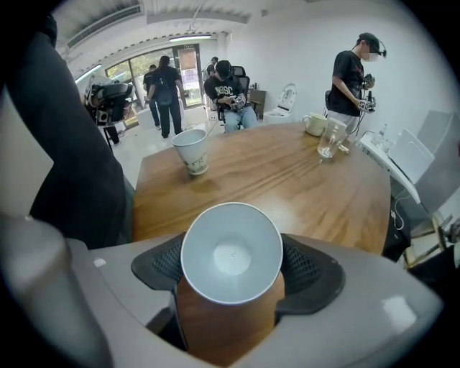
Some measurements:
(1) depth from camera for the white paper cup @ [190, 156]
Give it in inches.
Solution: 8 inches
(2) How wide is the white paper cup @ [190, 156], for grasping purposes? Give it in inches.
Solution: 2 inches
